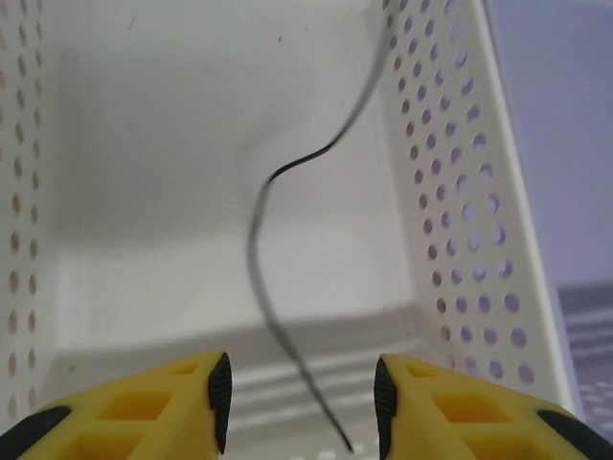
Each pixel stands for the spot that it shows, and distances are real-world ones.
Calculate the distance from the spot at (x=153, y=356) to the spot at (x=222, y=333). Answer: 1.3 inches
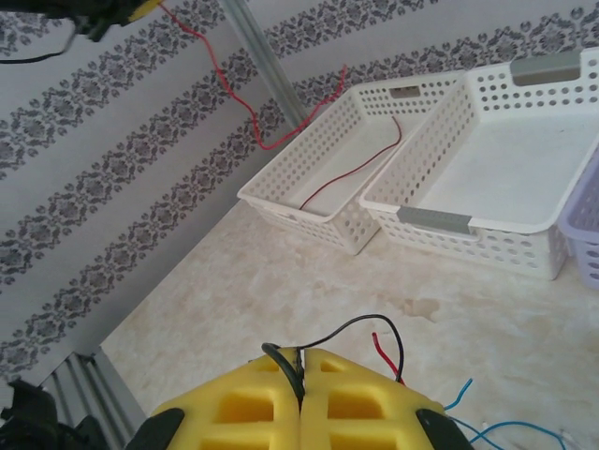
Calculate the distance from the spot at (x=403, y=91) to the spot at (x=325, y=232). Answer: 12.9 inches
